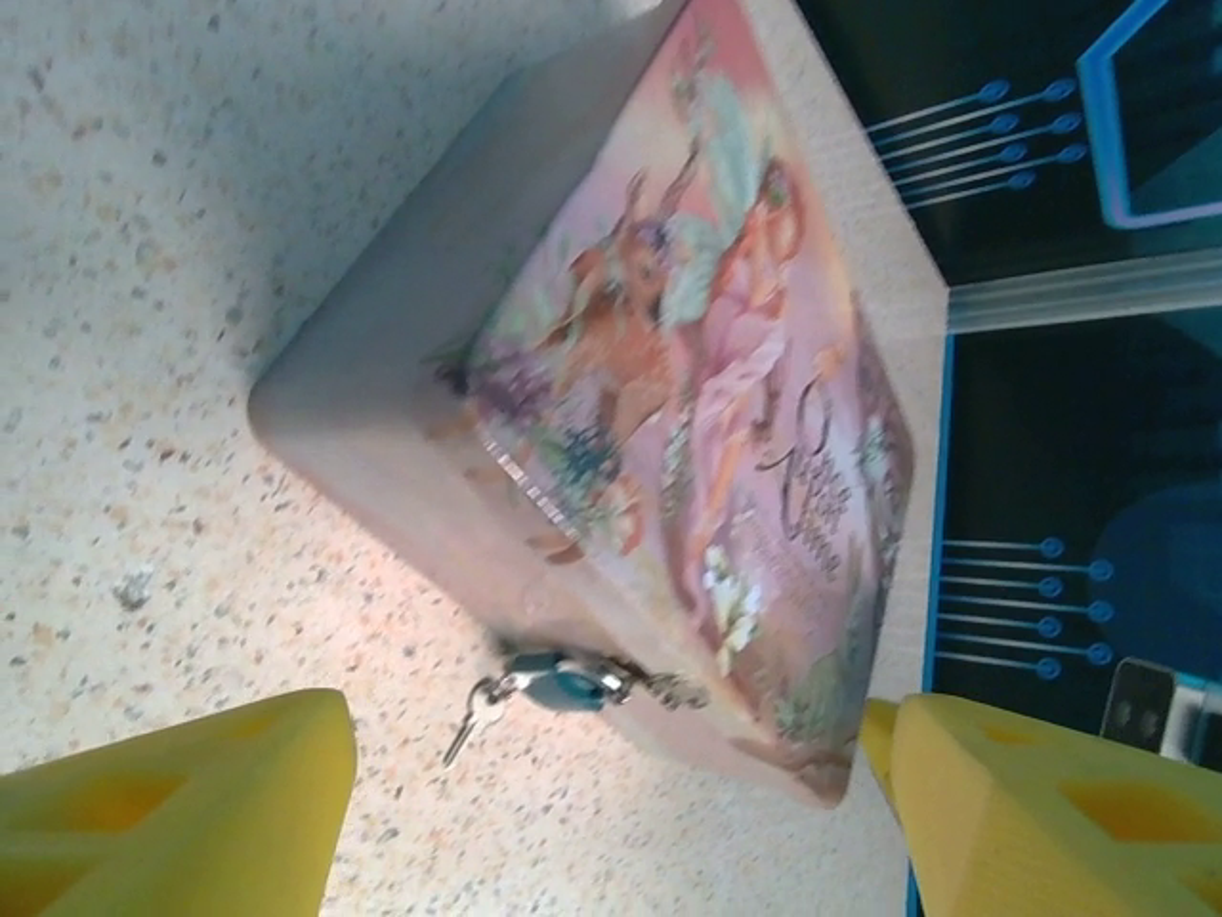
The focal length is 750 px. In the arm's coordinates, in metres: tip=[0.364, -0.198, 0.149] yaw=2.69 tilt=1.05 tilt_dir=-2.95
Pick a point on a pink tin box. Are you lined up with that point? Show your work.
Pink tin box: at (669, 344)
Going straight down, the gripper lands at: (153, 626)
Offset right in the image ≈ 0.084 m
Offset up in the image ≈ 0.071 m
Image right, in the arm's axes = (cos(yaw), sin(yaw)) = (cos(2.69), sin(2.69)) = (-0.900, 0.436)
Image up, in the arm's axes = (-sin(yaw), cos(yaw)) = (-0.436, -0.900)
Move = offset right × image right + offset up × image up = 0.084 × (-0.900, 0.436) + 0.071 × (-0.436, -0.900) = (-0.107, -0.027) m
New position = tip + move = (0.364, -0.198) + (-0.107, -0.027) = (0.257, -0.225) m
Length of the move = √((-0.107)² + (-0.027)²) = 0.110 m
Lined up (within 0.02 m)? 0.110 ≥ 0.02, so no
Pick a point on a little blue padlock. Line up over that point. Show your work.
Little blue padlock: at (558, 681)
Going straight down, the gripper lands at: (153, 626)
Offset right in the image ≈ 0.106 m
Offset up in the image ≈ -0.025 m
Image right, in the arm's axes = (cos(yaw), sin(yaw)) = (cos(2.69), sin(2.69)) = (-0.900, 0.436)
Image up, in the arm's axes = (-sin(yaw), cos(yaw)) = (-0.436, -0.900)
Move = offset right × image right + offset up × image up = 0.106 × (-0.900, 0.436) + (-0.025) × (-0.436, -0.900) = (-0.084, 0.069) m
New position = tip + move = (0.364, -0.198) + (-0.084, 0.069) = (0.280, -0.129) m
Length of the move = √((-0.084)² + 0.069²) = 0.109 m
Lined up already (within 0.02 m)? 0.109 ≥ 0.02, so no
